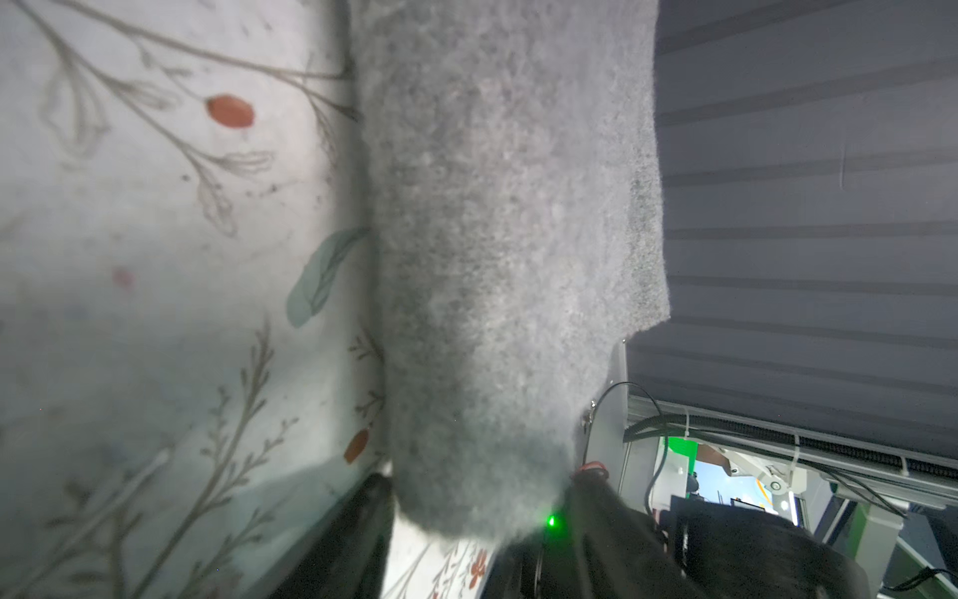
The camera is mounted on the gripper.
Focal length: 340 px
How much approach distance remains between the fingertips and the grey cloth at column 507, row 90?
Around 1.7 centimetres to go.

Sideways distance, fingertips to the grey cloth at column 507, row 90?
Roughly 0.6 centimetres right.

